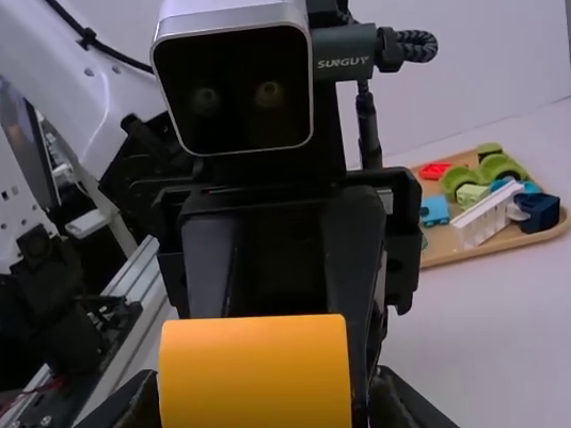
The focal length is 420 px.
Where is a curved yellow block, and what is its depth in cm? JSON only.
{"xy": [255, 387], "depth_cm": 7.8}
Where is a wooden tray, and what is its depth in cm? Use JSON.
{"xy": [443, 249], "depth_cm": 46.6}
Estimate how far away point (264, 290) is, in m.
0.130
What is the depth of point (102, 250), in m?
1.227
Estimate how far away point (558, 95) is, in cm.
70.3
